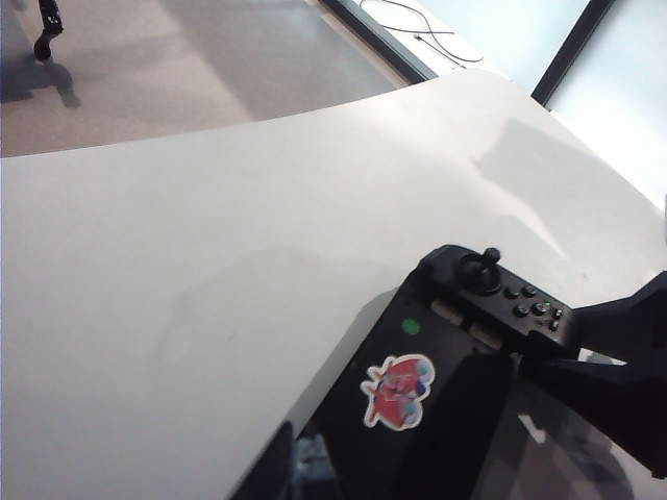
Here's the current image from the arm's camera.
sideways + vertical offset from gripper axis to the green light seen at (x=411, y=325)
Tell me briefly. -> Shift 2 inches right and 4 inches down.
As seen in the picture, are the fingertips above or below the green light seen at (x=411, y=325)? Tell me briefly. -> The fingertips appear below the green light seen at (x=411, y=325) in the picture.
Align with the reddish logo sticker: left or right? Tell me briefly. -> Looks like right.
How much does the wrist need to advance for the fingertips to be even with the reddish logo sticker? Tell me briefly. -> The reddish logo sticker: 5 inches.
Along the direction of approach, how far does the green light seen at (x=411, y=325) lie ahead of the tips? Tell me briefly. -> Approximately 6 inches.
